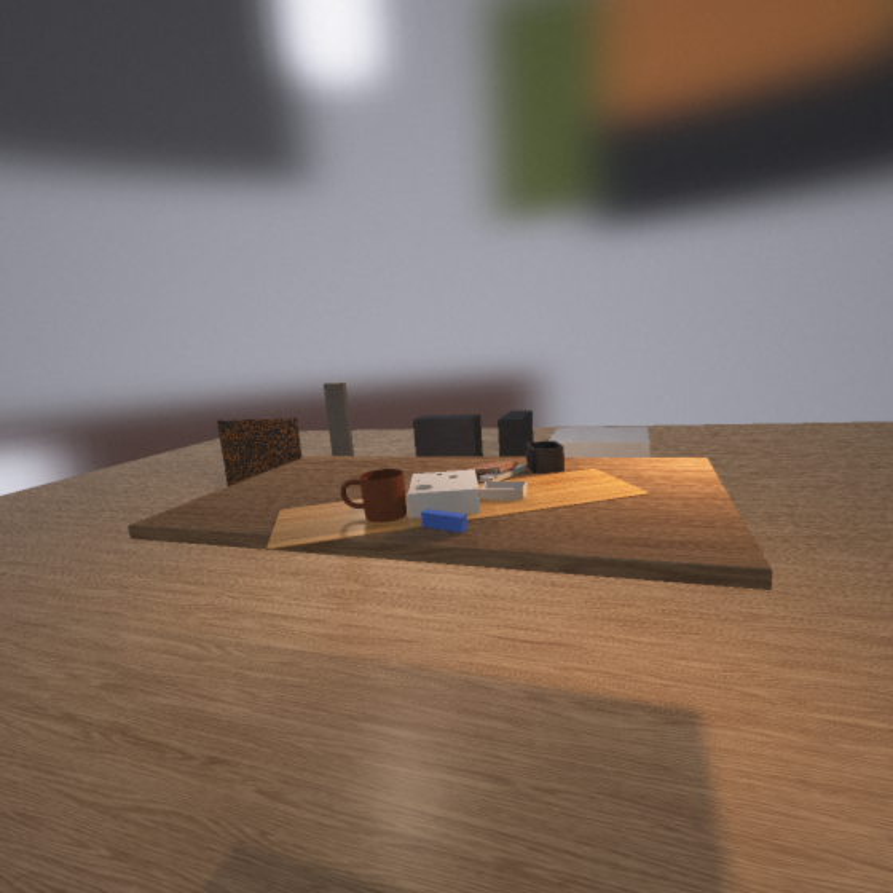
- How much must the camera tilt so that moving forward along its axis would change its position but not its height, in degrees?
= 11
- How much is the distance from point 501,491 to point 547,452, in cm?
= 21.0
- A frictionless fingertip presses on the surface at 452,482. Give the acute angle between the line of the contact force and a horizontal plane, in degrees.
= 90
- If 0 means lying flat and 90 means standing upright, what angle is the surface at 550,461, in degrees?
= 90
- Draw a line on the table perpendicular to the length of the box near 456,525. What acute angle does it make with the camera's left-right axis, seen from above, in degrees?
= 57
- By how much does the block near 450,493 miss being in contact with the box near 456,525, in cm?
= 3.4
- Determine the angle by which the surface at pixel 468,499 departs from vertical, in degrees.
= 0
